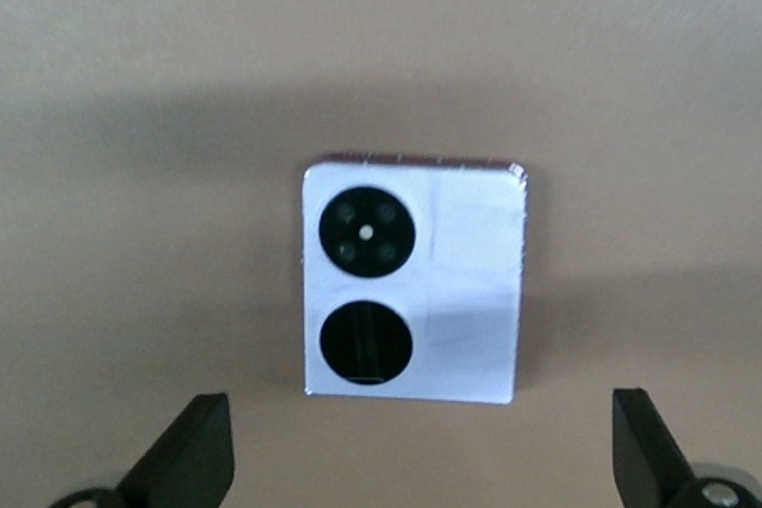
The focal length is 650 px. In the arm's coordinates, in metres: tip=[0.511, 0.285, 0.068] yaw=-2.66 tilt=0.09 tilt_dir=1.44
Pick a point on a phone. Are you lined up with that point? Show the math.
Phone: pixel (411, 238)
Where the gripper would land: (439, 314)
Error right in the picture ≈ -0.008 m
Error up in the picture ≈ 0.027 m
Picture right, in the arm's axes = (cos(yaw), sin(yaw)) = (cos(-2.66), sin(-2.66)) = (-0.886, -0.463)
Picture up, in the arm's axes = (-sin(yaw), cos(yaw)) = (0.463, -0.886)
Move = error right · picture right + error up · picture up = -0.008 · (-0.886, -0.463) + 0.027 · (0.463, -0.886) = (0.020, -0.020) m
Goal = tip + move = (0.511, 0.285) + (0.020, -0.020) = (0.531, 0.265) m
Distance to move = √(0.020² + (-0.020)²) = 0.028 m
Lined up (within 0.02 m)? 0.028 ≥ 0.02, so no
